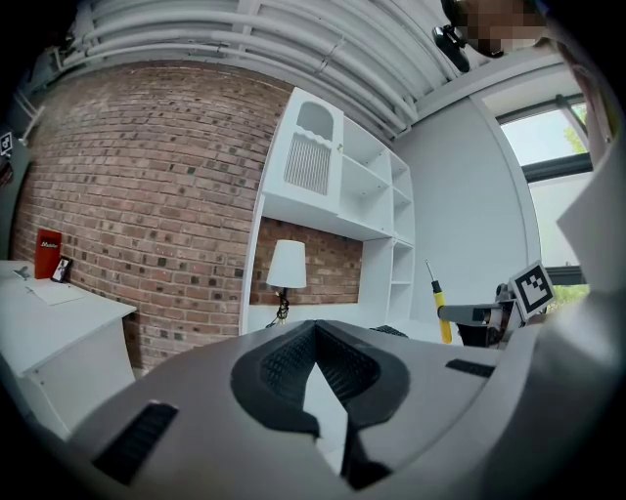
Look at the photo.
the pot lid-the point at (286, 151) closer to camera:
not visible
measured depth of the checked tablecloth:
checked tablecloth not found
